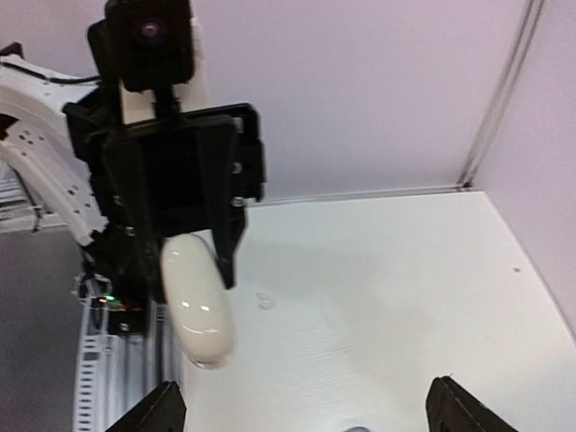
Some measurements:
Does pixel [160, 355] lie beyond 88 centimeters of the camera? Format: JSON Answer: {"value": false}
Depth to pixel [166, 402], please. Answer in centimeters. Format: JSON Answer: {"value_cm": 8.2}
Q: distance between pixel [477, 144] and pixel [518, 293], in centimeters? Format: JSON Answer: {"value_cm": 37.2}
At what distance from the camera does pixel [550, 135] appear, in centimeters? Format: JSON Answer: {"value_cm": 52.6}
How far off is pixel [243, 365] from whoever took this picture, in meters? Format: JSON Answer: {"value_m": 0.461}
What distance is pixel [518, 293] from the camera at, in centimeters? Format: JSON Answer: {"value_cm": 55.6}
